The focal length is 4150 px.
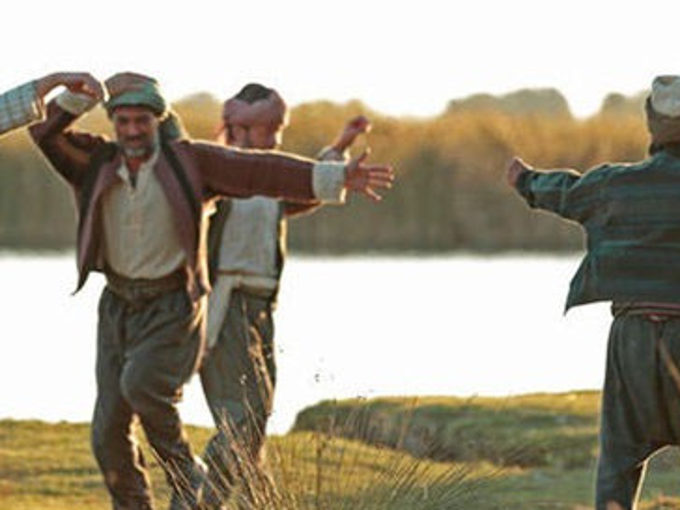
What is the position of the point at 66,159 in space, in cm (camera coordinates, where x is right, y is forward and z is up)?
(-123, 1875, 43)

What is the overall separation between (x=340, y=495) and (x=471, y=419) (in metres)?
15.0

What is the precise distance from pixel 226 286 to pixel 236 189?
3.05m

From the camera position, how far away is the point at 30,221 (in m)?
59.2

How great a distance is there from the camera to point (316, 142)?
58.7 meters

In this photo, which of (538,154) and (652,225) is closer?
(652,225)

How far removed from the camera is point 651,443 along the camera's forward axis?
16.4m

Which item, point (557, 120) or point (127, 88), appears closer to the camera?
point (127, 88)

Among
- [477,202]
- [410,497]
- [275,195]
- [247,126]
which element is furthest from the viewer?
[477,202]

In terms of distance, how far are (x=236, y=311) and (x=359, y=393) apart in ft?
21.0

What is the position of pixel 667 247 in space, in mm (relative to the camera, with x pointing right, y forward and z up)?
(1268, 16048, 29)

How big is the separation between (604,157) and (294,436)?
34.9m

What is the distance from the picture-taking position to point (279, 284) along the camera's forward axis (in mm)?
21692

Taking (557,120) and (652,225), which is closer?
(652,225)

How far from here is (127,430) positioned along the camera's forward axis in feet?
63.4

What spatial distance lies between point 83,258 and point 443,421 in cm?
1183

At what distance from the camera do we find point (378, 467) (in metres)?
16.4

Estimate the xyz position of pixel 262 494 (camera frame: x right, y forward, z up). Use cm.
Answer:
(-28, 1511, -87)

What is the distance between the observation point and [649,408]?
53.1 ft

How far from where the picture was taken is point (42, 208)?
59493 mm

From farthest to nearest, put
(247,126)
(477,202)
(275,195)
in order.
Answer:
1. (477,202)
2. (247,126)
3. (275,195)

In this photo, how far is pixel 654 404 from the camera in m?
16.1

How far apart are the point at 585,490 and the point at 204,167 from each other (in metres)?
7.27
